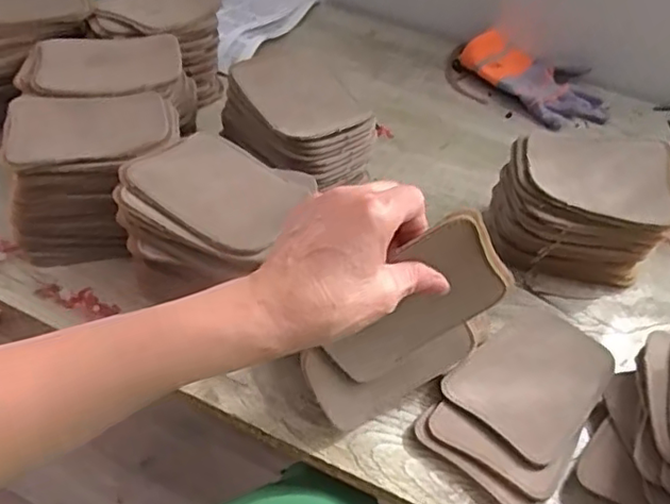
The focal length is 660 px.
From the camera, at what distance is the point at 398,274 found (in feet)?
1.204

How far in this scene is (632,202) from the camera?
0.518 metres

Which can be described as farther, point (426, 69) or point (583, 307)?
point (426, 69)

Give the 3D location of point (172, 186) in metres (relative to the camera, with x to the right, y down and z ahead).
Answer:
(-0.117, -0.047, 0.470)

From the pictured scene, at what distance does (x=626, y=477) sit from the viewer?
422 mm

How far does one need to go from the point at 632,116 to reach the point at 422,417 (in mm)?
515

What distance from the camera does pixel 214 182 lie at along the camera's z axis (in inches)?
19.00

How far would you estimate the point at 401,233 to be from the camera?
378mm

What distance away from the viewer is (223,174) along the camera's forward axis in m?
0.486

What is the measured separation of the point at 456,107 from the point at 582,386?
391mm

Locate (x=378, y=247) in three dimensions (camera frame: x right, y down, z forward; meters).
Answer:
(0.022, -0.002, 0.340)

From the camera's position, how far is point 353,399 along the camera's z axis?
1.439 ft

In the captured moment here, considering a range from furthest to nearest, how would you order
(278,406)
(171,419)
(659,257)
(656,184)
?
(171,419) → (659,257) → (656,184) → (278,406)

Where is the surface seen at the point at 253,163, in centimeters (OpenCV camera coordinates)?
(-6.2, -6.7, 49.6)

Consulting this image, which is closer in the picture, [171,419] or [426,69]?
[426,69]

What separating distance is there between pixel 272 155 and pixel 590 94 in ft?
1.459

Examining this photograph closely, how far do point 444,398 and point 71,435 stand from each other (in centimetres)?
25.6

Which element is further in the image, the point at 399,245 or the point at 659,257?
the point at 659,257

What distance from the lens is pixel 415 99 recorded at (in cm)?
76.5

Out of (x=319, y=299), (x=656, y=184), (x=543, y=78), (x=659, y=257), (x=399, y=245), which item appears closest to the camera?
(x=319, y=299)

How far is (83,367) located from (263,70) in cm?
35.0

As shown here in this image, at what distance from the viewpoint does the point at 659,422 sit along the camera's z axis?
0.420 metres

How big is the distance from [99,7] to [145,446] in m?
0.650
